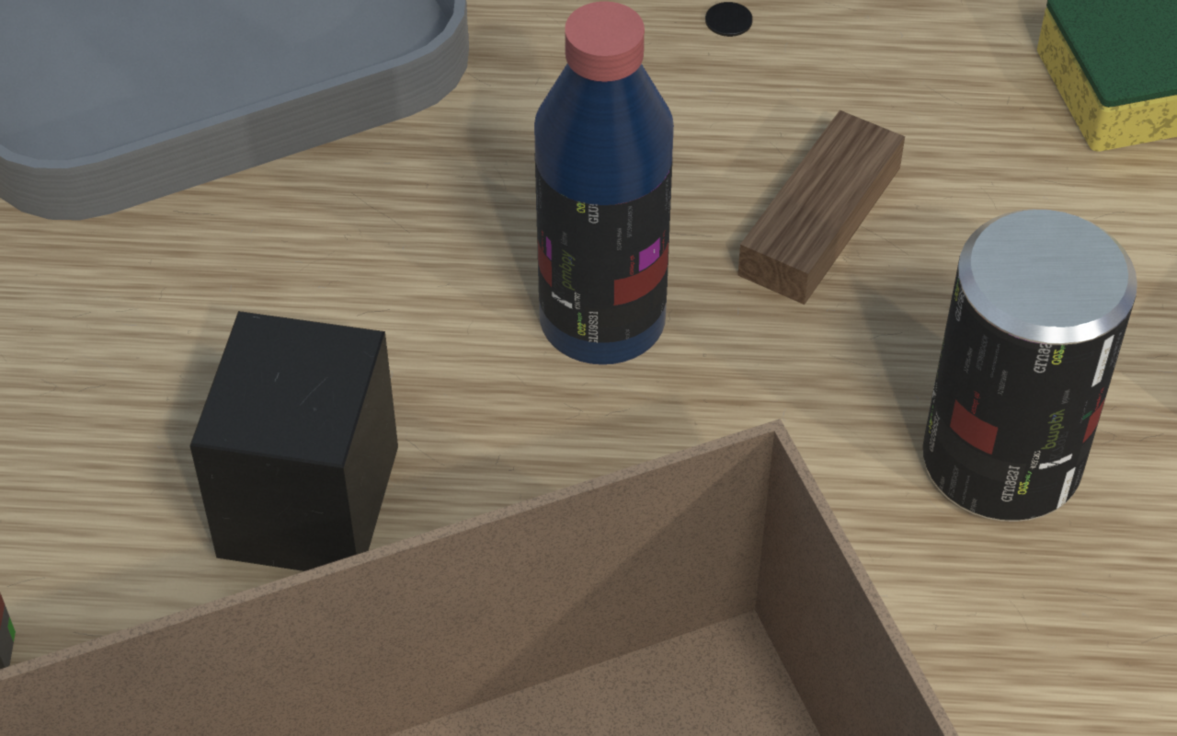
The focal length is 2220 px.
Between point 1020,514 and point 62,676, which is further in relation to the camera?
point 1020,514

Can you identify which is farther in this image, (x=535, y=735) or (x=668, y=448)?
(x=668, y=448)

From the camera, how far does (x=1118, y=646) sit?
86.2 cm

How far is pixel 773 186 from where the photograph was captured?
1.014 metres

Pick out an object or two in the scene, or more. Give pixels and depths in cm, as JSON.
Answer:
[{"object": "bottle", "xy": [603, 192], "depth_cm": 86.5}, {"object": "coin", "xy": [728, 18], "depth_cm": 108.1}]

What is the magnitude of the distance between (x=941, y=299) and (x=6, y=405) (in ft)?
1.327

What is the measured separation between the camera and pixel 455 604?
2.572 feet

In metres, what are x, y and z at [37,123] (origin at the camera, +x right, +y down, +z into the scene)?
(-0.258, -0.114, 1.035)

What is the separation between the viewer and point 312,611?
2.470ft

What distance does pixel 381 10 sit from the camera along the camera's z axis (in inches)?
42.66

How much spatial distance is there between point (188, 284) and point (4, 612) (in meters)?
0.190

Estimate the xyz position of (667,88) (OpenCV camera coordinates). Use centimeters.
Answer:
(3.7, -13.3, 105.4)

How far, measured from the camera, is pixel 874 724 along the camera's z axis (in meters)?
0.767

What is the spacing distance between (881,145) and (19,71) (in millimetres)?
410

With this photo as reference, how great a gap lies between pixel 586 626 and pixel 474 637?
1.87 inches

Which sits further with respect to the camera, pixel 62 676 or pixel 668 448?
pixel 668 448

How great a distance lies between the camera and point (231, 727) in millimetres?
788

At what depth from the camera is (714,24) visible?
3.539ft
